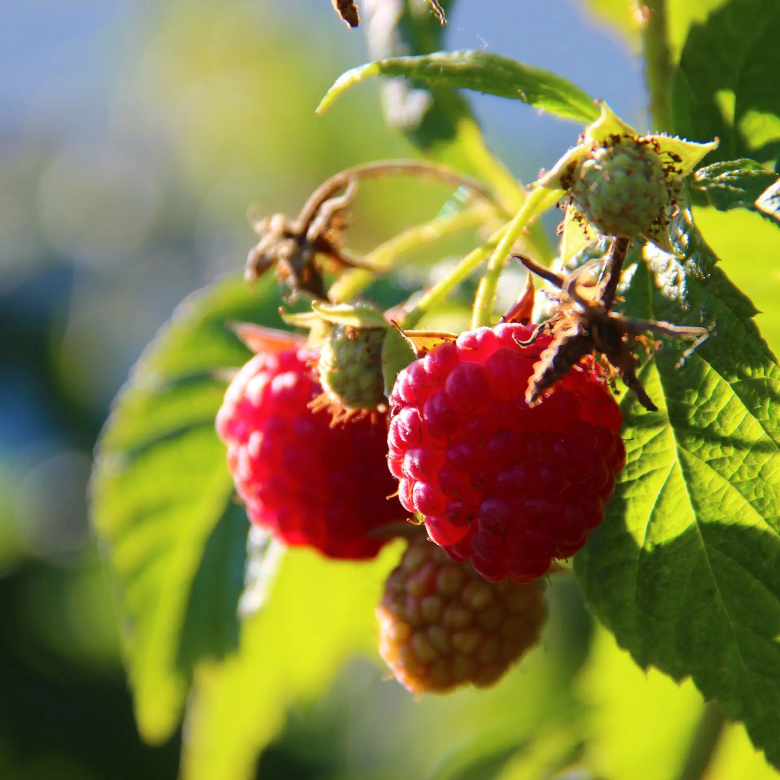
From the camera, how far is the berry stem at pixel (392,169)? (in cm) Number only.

12.9

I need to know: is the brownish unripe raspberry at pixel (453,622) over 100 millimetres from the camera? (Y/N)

Y

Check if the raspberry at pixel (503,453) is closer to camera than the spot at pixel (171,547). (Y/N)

Y

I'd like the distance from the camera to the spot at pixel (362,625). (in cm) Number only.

17.4

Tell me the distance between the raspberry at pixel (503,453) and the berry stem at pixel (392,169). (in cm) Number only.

3.8

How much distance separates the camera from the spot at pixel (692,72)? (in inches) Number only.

4.3

